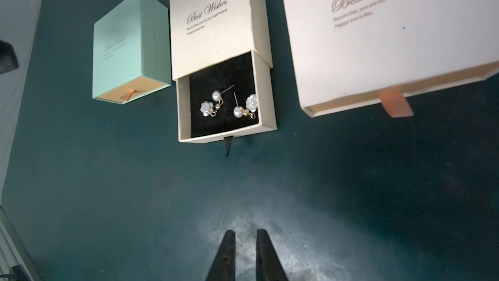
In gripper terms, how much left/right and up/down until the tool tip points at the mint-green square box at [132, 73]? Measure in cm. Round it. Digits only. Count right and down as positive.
[-11, -5]
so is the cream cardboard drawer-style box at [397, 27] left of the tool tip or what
Nope.
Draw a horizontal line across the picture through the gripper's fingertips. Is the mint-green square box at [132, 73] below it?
Nope.
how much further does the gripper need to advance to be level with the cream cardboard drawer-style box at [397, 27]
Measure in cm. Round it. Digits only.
5
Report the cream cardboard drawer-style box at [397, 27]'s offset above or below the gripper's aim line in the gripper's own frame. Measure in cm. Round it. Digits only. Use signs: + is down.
-9
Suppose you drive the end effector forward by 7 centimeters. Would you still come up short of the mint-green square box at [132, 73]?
Yep.
